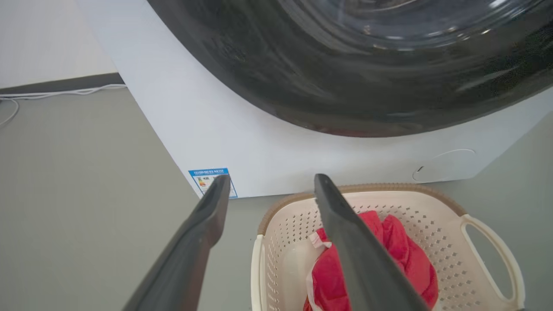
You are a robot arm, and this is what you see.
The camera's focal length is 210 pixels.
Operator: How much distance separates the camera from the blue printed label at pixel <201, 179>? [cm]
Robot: 43.0
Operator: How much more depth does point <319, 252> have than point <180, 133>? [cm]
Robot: 7.3
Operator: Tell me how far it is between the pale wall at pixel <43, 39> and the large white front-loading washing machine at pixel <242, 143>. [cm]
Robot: 106.8
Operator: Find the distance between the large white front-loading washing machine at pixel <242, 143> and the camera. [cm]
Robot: 34.4
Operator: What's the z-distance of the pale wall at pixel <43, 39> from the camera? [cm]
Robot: 79.2
